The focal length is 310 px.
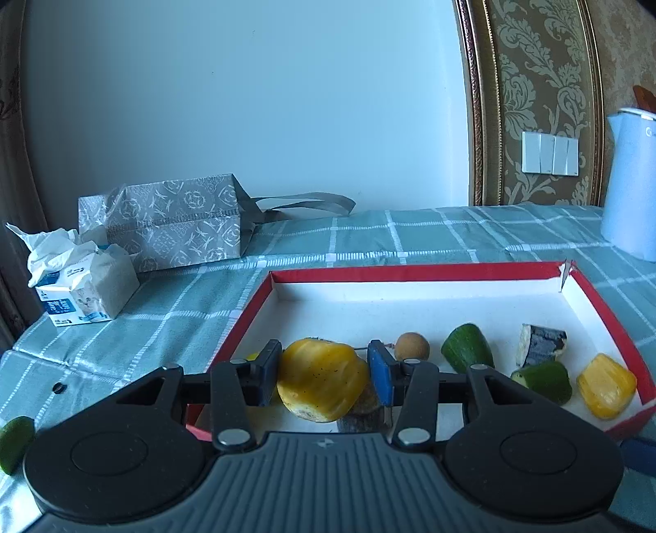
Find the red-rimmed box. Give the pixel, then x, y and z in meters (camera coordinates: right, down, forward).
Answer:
(410, 273), at (0.079, -0.001, 0.279)

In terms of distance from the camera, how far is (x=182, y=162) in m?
0.643

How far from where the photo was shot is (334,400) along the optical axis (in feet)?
0.412

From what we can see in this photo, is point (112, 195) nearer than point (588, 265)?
No

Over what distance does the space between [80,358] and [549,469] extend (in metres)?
0.382

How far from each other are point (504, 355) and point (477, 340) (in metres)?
0.044

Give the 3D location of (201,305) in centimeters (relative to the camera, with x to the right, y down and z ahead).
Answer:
(-13.7, 3.5, 32.2)

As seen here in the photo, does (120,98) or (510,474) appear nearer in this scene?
(510,474)

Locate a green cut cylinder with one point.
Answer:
(543, 379)

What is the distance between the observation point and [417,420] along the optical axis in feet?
0.217

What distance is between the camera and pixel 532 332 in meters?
0.177

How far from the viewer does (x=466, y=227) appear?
43.2 cm

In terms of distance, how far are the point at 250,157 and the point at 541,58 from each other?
2.282 feet

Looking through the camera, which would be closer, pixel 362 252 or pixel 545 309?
pixel 545 309

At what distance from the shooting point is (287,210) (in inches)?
20.15

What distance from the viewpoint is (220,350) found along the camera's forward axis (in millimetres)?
207

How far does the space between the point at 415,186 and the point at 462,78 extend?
268mm

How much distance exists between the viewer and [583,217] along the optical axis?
42.3 centimetres

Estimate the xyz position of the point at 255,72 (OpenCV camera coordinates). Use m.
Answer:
(-0.150, -0.431, 0.544)
